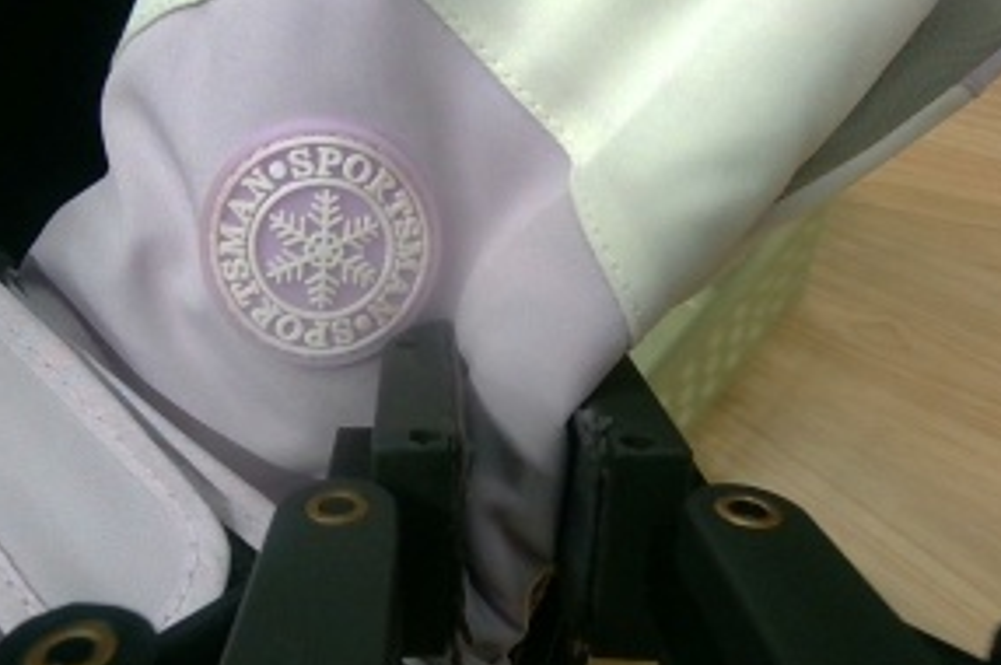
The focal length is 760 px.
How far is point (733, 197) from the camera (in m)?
0.09
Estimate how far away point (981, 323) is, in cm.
27.8
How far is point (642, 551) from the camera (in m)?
0.08
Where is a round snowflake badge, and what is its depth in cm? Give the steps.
Pixel: (323, 229)
Opposite edges: (320, 134), (320, 358)
Span in the image = 358 - 134 = 224 px
Actual span ~ 2.6 cm
Depth = focal length * actual span / span in the image = 760 * 2.6 / 224 = 8.8 cm
